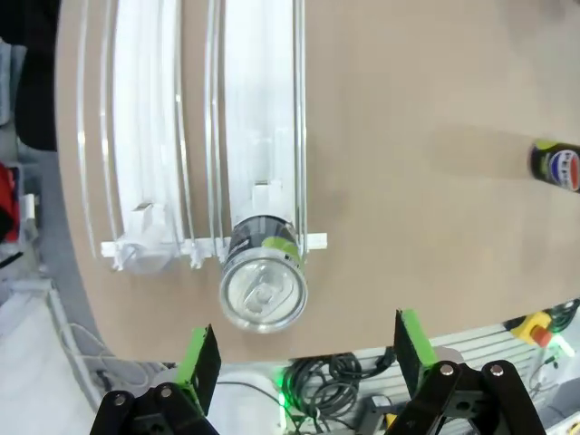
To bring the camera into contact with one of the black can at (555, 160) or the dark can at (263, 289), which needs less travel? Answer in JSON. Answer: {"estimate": "the dark can"}
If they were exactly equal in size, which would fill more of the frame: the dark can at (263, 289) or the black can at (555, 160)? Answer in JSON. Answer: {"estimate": "the dark can"}
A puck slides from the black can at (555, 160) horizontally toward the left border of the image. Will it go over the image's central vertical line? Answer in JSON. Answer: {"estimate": "yes"}
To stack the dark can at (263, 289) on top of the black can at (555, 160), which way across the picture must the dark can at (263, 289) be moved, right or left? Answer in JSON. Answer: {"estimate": "right"}
